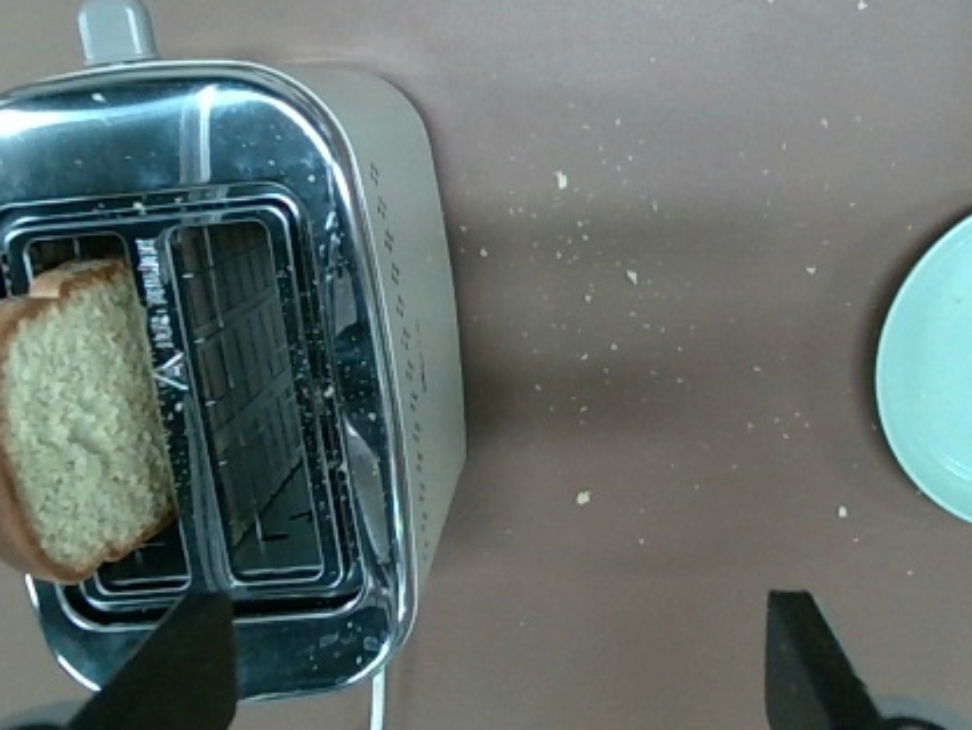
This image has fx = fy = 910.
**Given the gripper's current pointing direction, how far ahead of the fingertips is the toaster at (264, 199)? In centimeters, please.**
15.4 cm

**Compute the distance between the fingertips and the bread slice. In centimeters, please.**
21.2 cm

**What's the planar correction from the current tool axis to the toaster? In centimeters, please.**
9.2 cm to the left and 7.3 cm up

